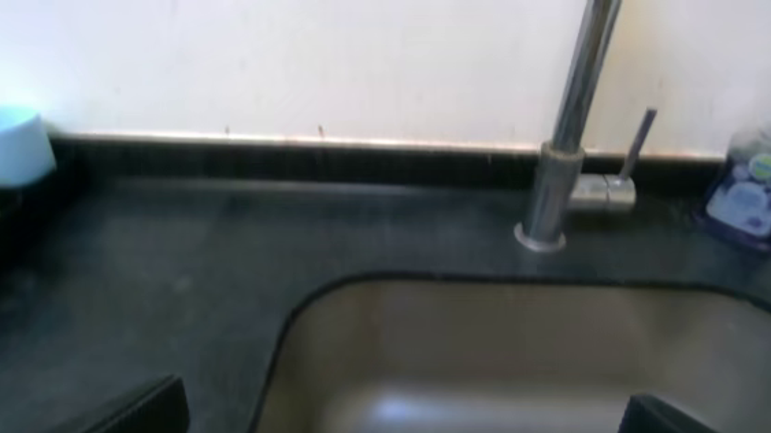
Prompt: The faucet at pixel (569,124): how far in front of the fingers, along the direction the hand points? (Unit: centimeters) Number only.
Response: 30.2

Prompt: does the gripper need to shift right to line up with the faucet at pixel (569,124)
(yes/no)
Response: Yes.

